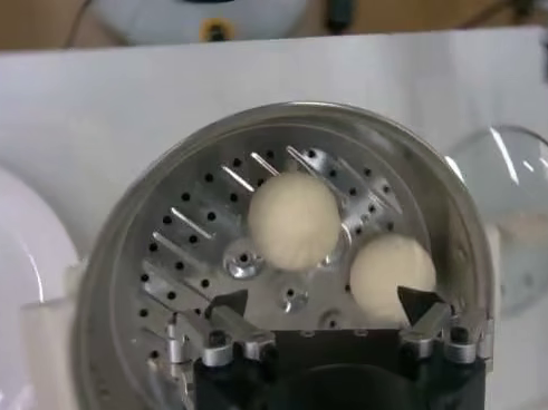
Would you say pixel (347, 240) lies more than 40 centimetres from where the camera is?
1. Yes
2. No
2
